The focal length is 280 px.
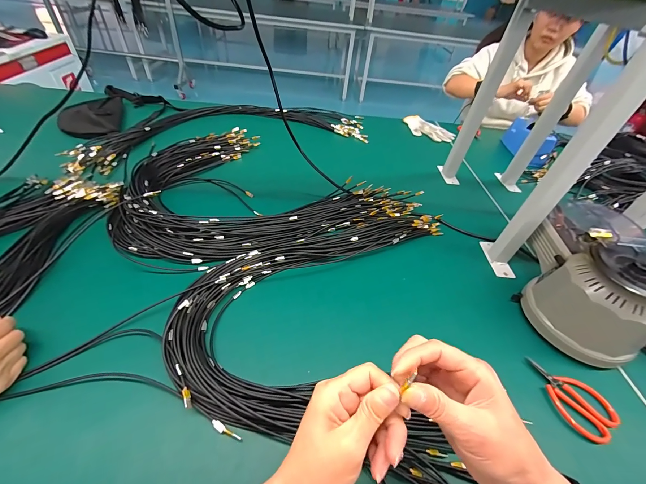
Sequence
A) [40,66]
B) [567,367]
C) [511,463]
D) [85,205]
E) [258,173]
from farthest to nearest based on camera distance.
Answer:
1. [40,66]
2. [258,173]
3. [85,205]
4. [567,367]
5. [511,463]

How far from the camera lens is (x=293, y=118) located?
1033 millimetres

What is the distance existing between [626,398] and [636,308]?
142 mm

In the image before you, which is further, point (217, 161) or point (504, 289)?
point (217, 161)

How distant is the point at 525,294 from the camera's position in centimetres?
50.5

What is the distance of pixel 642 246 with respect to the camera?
1.359ft

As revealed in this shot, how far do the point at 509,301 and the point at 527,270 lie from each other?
9.9cm

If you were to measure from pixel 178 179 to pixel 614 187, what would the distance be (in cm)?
121.7

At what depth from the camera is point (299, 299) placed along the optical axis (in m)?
0.53

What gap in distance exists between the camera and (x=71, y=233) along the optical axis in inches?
21.09

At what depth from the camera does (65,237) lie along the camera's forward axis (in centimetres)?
53.1

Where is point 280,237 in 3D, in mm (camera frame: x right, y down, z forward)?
(-89, -9, 581)

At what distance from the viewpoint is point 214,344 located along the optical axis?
0.43 meters

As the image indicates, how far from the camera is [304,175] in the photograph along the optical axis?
2.545ft

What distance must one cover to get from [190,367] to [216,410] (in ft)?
0.21

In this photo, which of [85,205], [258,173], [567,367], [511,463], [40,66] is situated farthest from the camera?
[40,66]

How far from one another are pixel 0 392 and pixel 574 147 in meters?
0.85

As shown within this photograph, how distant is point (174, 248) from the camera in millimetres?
511

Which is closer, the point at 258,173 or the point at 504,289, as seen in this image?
the point at 504,289

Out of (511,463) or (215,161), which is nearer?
(511,463)

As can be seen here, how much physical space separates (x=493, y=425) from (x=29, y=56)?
2354 millimetres

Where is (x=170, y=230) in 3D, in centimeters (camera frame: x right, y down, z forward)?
(-28.8, -2.1, 53.1)

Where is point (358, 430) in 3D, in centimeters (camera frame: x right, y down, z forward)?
(2.4, 13.2, 19.7)
